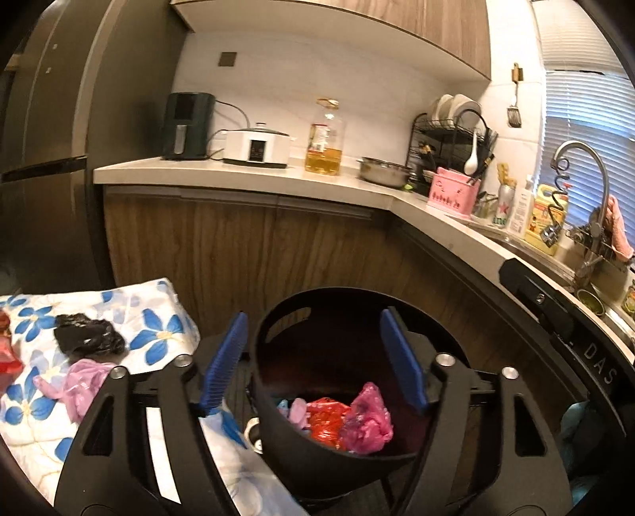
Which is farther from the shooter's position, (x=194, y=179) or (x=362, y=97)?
(x=362, y=97)

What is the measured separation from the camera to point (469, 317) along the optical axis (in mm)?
379

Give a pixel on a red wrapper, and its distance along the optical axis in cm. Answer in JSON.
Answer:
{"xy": [325, 417], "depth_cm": 32.2}

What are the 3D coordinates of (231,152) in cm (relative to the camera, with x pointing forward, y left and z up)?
(82.6, 31.8, 38.3)

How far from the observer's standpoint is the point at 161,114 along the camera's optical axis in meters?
0.86

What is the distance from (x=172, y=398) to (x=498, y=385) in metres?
0.11

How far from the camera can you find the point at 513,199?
702 millimetres

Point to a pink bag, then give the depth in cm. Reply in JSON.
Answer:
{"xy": [368, 421], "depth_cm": 27.0}

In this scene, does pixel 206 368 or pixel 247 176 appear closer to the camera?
pixel 206 368

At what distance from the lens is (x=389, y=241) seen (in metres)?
0.74

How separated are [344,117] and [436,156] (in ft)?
1.87

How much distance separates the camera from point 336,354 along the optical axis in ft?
1.11

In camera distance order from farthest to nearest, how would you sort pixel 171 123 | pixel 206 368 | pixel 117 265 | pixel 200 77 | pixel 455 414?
pixel 200 77 > pixel 171 123 > pixel 117 265 > pixel 206 368 > pixel 455 414

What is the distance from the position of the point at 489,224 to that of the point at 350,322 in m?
0.71

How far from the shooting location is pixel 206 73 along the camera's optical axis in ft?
2.88

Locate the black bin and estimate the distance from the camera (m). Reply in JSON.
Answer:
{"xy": [277, 444], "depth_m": 0.153}

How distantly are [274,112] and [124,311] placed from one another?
1.08 m

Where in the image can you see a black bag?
[88, 339]

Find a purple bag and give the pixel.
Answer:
(81, 385)

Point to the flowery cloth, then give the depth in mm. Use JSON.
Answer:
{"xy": [159, 316], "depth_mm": 289}

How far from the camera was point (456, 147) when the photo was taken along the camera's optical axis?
0.91 m

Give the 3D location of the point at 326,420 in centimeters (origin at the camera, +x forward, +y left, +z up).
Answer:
(31.6, -1.9, -26.4)

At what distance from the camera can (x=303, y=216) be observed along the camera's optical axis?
707 mm
